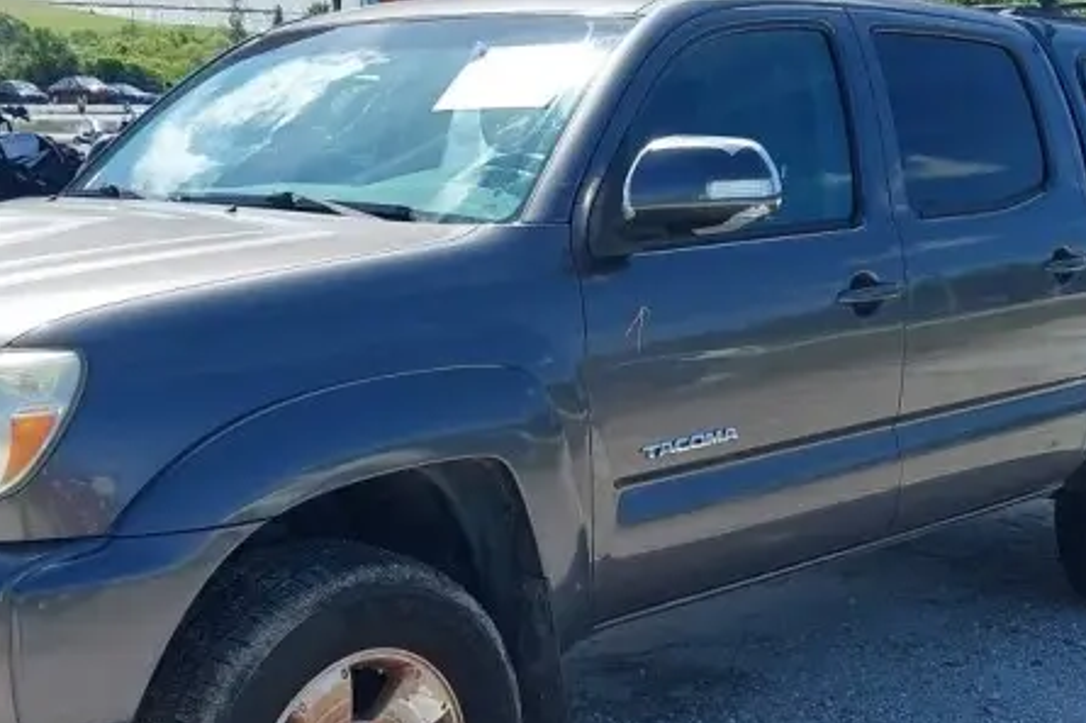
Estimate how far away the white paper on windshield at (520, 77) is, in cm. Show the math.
Endpoints: (434, 111), (606, 49)
True size ≈ 40.1 cm
Apparent size = √((606 − 434)² + (111 − 49)²) = 183 px
Focal length ≈ 1780 px
Distance = focal length × true size ÷ apparent size = 1780 × 40.1 ÷ 183 = 390.0 cm
